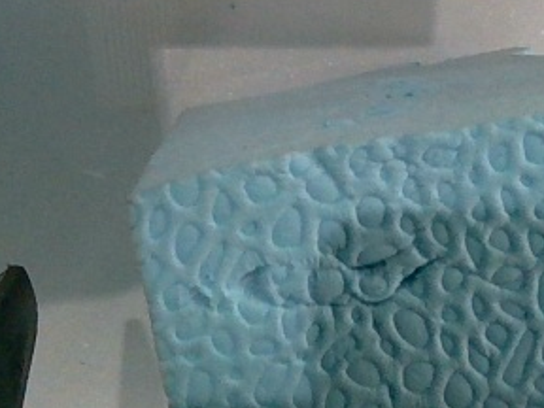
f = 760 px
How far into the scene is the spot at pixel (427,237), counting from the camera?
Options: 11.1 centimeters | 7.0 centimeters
7.0 centimeters

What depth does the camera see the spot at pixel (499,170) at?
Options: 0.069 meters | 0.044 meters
0.069 meters

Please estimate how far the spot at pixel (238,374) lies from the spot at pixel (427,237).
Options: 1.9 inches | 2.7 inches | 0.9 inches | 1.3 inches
0.9 inches

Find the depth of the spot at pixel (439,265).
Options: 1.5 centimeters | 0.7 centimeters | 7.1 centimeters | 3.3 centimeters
7.1 centimeters

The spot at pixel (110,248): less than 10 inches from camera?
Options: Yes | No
Yes

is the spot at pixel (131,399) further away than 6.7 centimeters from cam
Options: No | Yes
Yes

